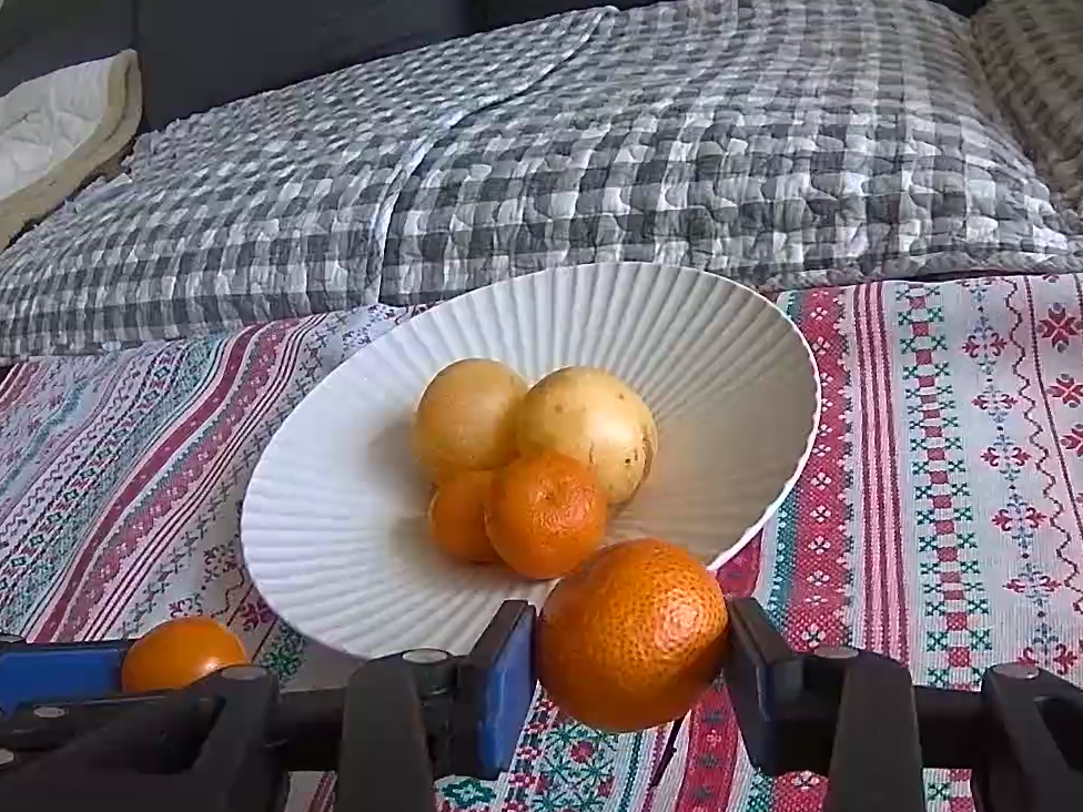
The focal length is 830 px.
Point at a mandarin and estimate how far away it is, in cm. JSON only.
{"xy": [631, 637], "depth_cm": 12.5}
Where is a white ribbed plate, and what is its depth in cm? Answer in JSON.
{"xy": [342, 557], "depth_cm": 27.3}
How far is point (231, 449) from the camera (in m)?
0.39
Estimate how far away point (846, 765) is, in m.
0.07
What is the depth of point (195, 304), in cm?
49.0
